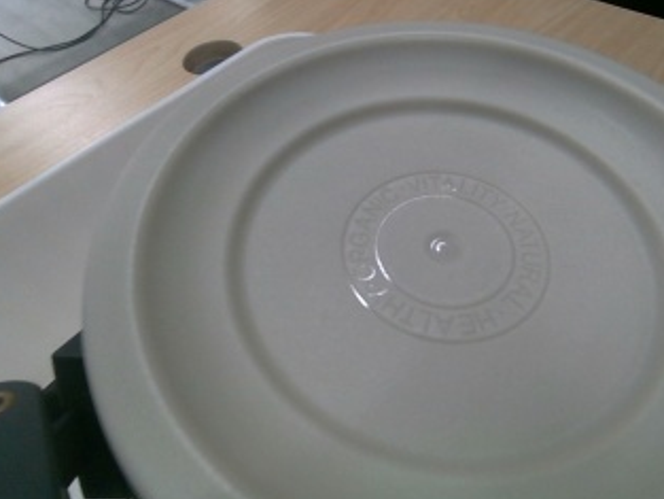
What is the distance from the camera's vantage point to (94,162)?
182mm

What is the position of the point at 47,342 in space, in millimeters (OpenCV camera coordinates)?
(-117, 39, 200)

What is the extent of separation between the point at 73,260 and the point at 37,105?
9.72 inches

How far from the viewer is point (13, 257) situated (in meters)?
0.18

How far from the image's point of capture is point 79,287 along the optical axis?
199mm

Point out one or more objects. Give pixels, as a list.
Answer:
- lid [452,272]

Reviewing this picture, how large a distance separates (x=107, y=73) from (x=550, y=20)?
36.2 cm

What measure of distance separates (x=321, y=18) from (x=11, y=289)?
0.33 meters

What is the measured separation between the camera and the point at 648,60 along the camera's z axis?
1.046 feet

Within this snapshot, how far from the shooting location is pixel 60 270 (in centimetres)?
19.1

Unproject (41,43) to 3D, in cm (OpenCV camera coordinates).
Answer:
(-104.6, -74.6, 175.5)

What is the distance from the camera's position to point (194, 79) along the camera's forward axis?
364mm

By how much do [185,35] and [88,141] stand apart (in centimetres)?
13.8

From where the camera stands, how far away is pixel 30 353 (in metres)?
0.20

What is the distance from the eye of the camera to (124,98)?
0.36 metres
